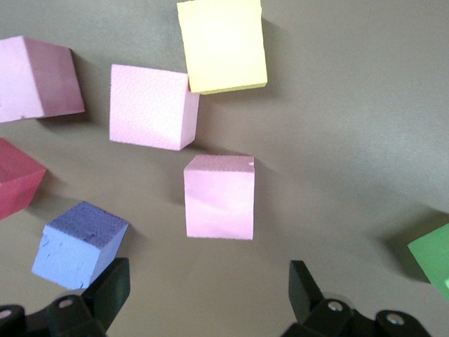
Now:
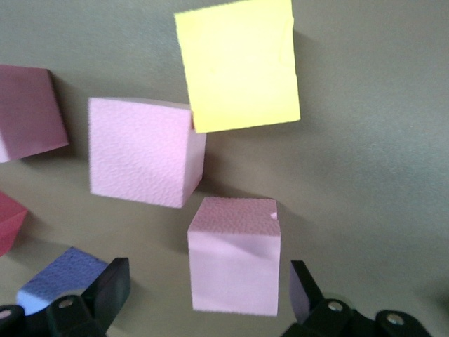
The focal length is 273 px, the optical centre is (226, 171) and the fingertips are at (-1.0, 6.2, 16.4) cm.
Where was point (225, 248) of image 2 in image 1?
[212, 184]
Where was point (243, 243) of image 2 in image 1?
[226, 179]
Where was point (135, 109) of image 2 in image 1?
[146, 73]
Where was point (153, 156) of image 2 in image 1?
[159, 110]
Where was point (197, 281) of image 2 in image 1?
[191, 213]
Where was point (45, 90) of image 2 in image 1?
[68, 64]
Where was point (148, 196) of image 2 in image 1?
[154, 141]
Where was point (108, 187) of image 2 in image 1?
[123, 134]
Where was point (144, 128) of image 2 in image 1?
[152, 88]
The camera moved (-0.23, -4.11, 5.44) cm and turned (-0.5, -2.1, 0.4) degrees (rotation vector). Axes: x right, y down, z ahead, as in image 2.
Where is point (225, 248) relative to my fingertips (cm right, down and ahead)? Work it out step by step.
Same point in image 1: (212, 184)
Lens distortion: small
Corrected for the turn = (212, 184) rotated by (0.5, 2.1, -0.4) degrees = (222, 182)
Shift in y = 182 - 248 = -66 px
Pixels from centre = 182 - 171 = 11 px
Depth = (focal length × move down - pixels from centre × move ahead) / shift = (273 × (-4.11) - 11 × 5.44) / (-66) = (-1122.03 - 59.84) / (-66) = -1181.87 / (-66) = 17.9 cm
Right of the camera = (x - centre x) × depth / focal length = (225 - 226) × 17.9 / 273 = -0.1 cm
Down from the camera = (y - centre y) × depth / focal length = (248 - 171) × 17.9 / 273 = 5.0 cm
From the fingertips = (right, down, depth) - fingertips = (-0.1, 5.0, 17.9) - (-1.0, 6.2, 16.4) = (0.9, -1.2, 1.5) cm
Between the fingers? no
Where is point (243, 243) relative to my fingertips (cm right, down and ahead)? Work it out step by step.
Same point in image 1: (226, 179)
Lens distortion: small
Corrected for the turn = (226, 179) rotated by (0.5, 2.1, -0.4) degrees = (236, 177)
Shift in y = 177 - 243 = -66 px
Pixels from centre = 177 - 171 = 6 px
Depth = (focal length × move down - pixels from centre × move ahead) / shift = (273 × (-4.11) - 6 × 5.44) / (-66) = (-1122.03 - 32.64) / (-66) = -1154.67 / (-66) = 17.5 cm
Right of the camera = (x - centre x) × depth / focal length = (243 - 226) × 17.5 / 273 = 1.1 cm
Down from the camera = (y - centre y) × depth / focal length = (243 - 171) × 17.5 / 273 = 4.6 cm
From the fingertips = (right, down, depth) - fingertips = (1.1, 4.6, 17.5) - (-1.0, 6.2, 16.4) = (2.1, -1.6, 1.1) cm
Between the fingers? maybe
